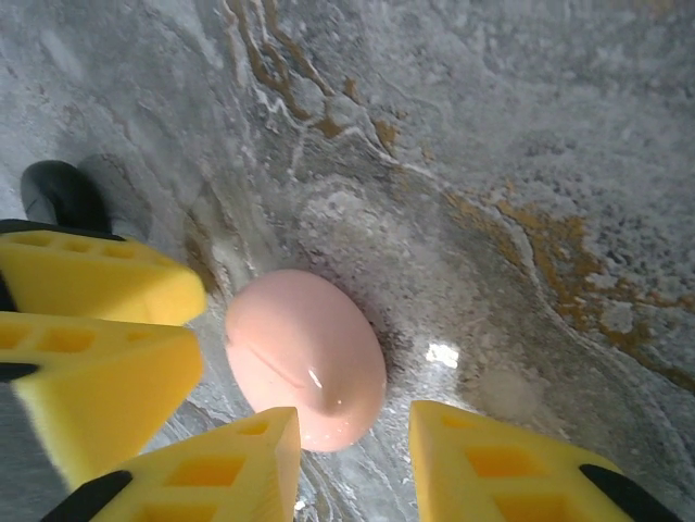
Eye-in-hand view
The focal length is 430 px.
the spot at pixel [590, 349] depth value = 75mm
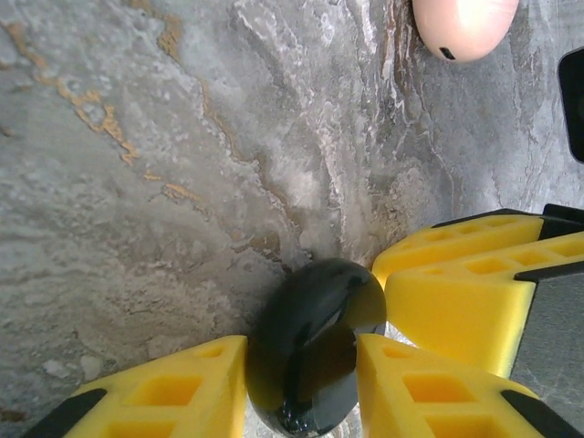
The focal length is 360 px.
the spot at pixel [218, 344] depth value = 80mm
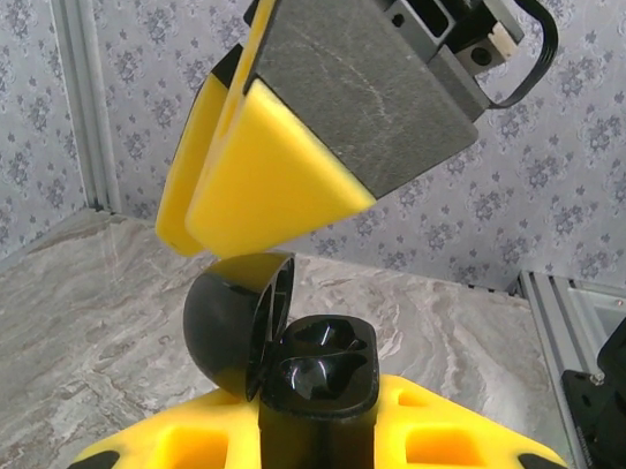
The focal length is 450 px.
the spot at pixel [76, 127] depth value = 730mm
